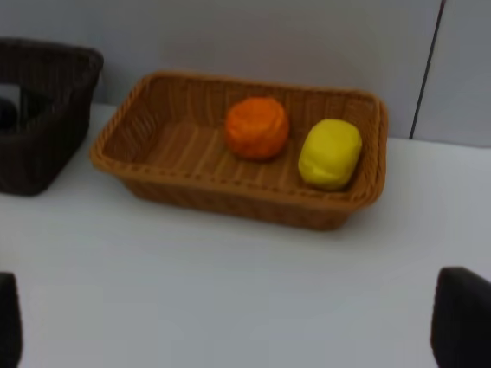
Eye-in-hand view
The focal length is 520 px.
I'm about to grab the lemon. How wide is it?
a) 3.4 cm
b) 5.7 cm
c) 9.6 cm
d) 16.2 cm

b

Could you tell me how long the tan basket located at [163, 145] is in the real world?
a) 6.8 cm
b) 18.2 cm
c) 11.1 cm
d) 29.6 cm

d

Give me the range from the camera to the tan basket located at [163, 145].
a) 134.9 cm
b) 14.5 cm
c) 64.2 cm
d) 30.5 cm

c

